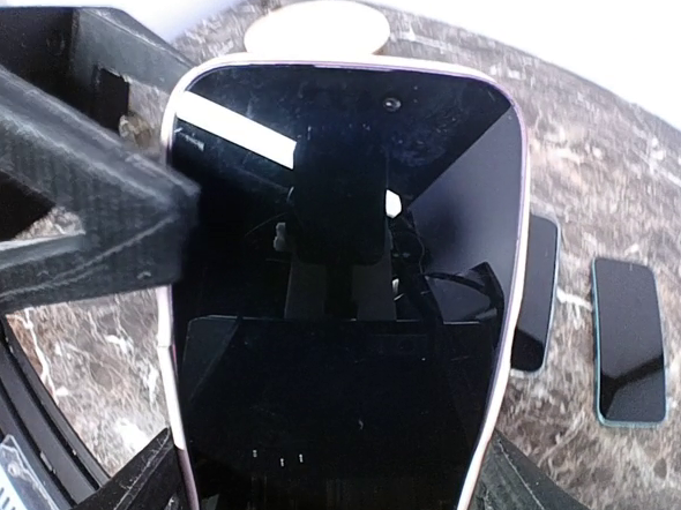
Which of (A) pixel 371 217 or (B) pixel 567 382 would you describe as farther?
(B) pixel 567 382

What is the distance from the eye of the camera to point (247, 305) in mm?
82

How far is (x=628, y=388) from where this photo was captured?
9.46 inches

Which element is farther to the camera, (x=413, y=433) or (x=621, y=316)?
(x=621, y=316)

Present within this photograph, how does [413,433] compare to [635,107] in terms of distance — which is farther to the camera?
[635,107]

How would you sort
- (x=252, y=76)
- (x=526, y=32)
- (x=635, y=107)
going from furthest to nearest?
(x=526, y=32), (x=635, y=107), (x=252, y=76)

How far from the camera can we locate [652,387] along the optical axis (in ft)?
0.78

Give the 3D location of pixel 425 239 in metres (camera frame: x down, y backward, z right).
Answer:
(-0.003, -0.081, 0.018)

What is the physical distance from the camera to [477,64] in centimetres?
46.8

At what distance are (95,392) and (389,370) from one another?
0.29 m

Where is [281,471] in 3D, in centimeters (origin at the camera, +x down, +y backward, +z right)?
(5.1, -8.3, -1.4)

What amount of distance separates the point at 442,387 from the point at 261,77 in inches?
2.96

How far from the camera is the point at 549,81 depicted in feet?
1.48

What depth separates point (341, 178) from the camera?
0.08m

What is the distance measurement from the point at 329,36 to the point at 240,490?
1.853 feet

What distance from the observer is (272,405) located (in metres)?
0.08

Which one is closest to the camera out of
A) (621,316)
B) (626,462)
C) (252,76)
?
(252,76)

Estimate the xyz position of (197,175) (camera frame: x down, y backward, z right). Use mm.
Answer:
(-16, -75, -29)

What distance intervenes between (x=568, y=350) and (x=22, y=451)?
1.504 ft

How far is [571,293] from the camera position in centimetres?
29.4

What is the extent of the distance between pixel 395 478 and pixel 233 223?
70 mm

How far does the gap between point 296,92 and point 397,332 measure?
0.05 m

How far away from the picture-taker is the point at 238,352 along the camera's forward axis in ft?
0.27
